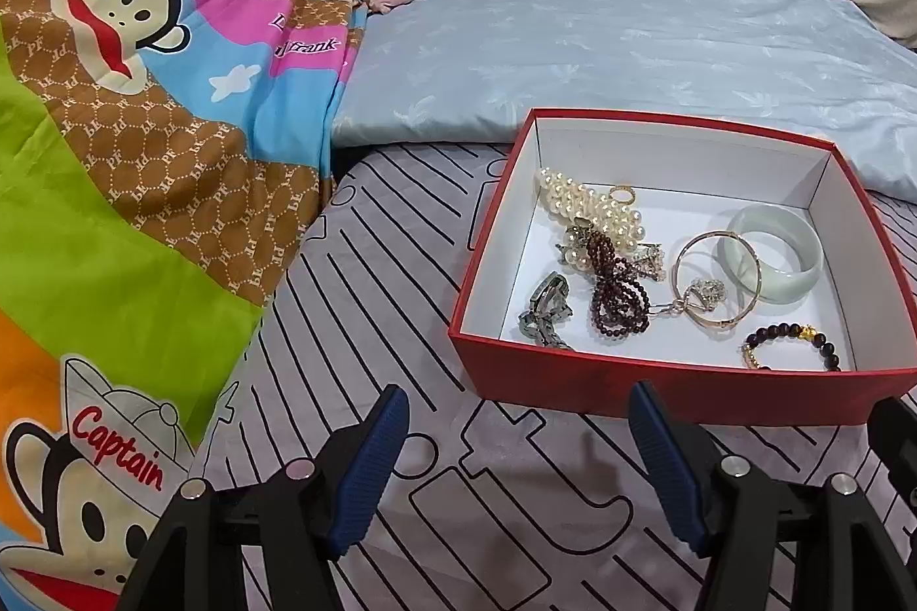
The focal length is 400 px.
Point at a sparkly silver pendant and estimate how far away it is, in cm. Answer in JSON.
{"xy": [706, 291], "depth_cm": 22.7}
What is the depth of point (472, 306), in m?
0.177
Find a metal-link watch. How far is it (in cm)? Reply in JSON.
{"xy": [547, 308], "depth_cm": 22.3}
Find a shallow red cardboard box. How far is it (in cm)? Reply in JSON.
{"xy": [686, 389], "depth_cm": 14.8}
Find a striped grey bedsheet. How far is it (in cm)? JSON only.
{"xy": [398, 275], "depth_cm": 26.3}
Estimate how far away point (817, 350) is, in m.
0.189
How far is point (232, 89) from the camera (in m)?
0.319
